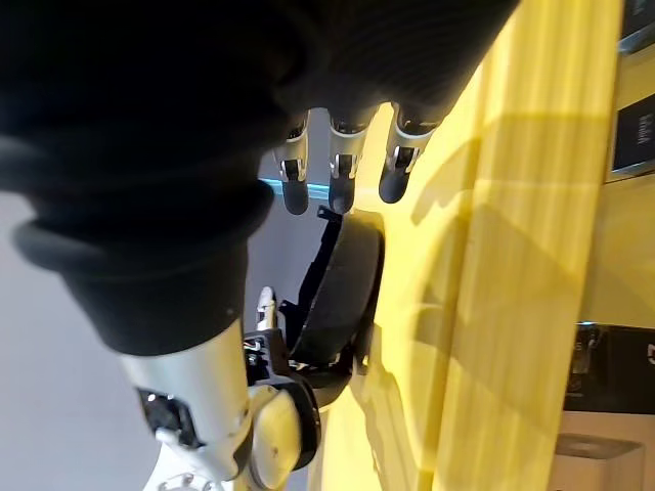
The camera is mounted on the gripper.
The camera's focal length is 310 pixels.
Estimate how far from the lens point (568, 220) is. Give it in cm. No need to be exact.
15 cm.

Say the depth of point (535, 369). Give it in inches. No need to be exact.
6 in.

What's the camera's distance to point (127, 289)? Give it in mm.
73 mm.

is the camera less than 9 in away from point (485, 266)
Yes.

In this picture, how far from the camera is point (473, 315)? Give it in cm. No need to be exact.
16 cm.

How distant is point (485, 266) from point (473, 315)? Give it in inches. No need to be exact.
1 in.

